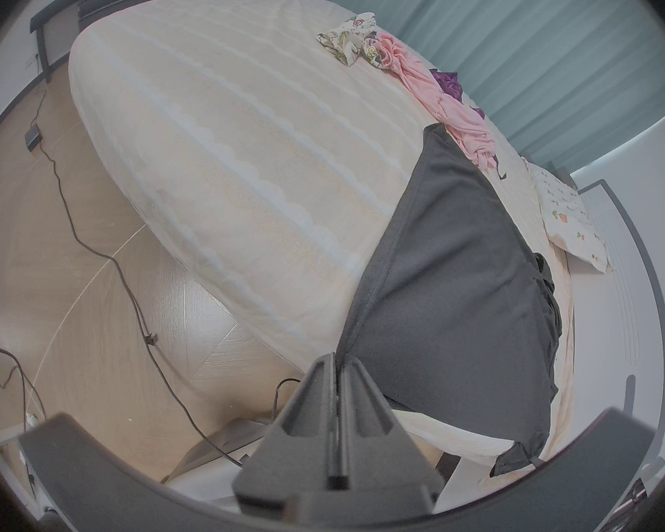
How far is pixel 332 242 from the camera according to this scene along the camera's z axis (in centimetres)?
16.2

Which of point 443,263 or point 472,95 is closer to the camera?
point 443,263

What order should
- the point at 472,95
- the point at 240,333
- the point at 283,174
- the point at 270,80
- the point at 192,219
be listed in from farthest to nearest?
the point at 472,95
the point at 240,333
the point at 270,80
the point at 283,174
the point at 192,219

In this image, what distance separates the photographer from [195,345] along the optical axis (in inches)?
16.72

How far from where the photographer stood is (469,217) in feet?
0.78

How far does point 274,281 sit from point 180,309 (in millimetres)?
465

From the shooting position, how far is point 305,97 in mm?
203

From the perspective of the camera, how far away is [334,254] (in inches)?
6.30

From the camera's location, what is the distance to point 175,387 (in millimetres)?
371

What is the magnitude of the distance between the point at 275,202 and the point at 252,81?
0.19 metres

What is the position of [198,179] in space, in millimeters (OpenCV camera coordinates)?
(-109, -69, 133)

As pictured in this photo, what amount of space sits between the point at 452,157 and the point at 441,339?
296 millimetres

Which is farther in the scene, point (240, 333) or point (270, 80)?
point (240, 333)

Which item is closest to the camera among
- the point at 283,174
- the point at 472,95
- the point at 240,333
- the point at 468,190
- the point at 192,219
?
the point at 192,219

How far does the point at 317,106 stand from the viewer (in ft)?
0.68

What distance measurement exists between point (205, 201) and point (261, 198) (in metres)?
0.04

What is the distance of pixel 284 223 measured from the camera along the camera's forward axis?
15.1 centimetres

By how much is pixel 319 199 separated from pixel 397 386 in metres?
0.17

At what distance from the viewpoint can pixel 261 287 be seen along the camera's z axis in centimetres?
14.5

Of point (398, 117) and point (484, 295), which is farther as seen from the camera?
point (398, 117)

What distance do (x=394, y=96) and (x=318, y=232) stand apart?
36.1 cm

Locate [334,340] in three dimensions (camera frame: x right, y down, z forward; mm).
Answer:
(2, 58, 148)

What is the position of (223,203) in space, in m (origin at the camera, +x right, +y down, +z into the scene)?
(-0.084, -0.047, 0.138)
